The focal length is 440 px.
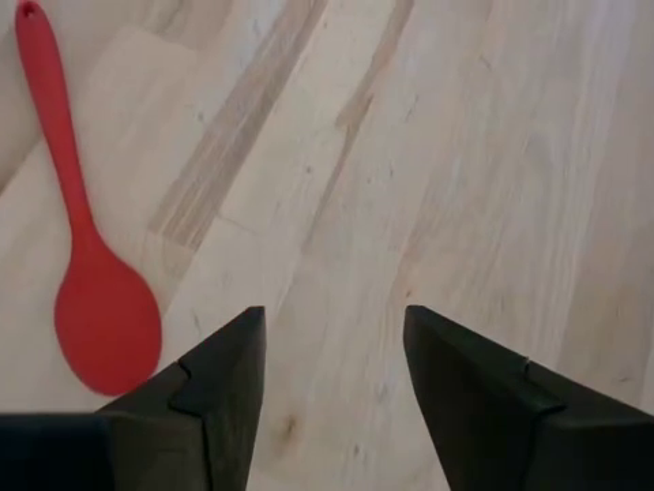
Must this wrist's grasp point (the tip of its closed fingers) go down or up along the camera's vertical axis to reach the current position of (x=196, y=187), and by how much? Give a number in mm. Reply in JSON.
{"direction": "up", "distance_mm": 47}

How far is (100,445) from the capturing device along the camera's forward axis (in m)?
0.034

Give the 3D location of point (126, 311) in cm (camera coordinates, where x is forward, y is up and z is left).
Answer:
(18.4, -2.9, 8.7)

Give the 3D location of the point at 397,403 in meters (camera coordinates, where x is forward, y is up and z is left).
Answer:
(0.204, -0.072, -0.032)

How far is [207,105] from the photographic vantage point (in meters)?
0.224

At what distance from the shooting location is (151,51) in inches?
8.85

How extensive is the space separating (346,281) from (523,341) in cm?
9.5

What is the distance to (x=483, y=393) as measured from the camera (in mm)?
72

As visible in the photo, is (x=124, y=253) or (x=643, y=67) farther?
(x=643, y=67)

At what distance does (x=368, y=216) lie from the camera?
227 millimetres

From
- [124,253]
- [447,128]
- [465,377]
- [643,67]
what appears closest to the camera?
[465,377]

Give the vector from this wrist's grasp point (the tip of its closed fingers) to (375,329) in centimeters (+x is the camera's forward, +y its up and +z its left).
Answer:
(10.2, -2.0, -2.1)

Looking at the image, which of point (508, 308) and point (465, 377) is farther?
point (508, 308)

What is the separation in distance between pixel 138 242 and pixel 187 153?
0.050 metres

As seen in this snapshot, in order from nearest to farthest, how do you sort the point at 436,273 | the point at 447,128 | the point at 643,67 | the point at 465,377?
1. the point at 465,377
2. the point at 436,273
3. the point at 447,128
4. the point at 643,67

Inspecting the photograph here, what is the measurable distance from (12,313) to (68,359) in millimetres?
32

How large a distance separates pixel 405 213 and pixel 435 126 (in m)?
0.057

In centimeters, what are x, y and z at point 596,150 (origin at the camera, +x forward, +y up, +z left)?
(27.3, 5.6, -15.8)

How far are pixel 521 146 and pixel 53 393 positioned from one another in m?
0.267

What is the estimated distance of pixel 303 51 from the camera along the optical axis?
0.807 ft

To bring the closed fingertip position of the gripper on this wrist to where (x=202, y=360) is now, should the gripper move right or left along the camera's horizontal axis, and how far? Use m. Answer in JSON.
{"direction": "left", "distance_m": 0.022}

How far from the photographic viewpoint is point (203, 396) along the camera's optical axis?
6.1 cm

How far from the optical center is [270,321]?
7.92 inches

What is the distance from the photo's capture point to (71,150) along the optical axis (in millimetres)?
196

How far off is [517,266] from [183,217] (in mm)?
172

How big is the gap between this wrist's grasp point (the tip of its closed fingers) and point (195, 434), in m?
0.059

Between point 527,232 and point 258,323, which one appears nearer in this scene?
point 258,323
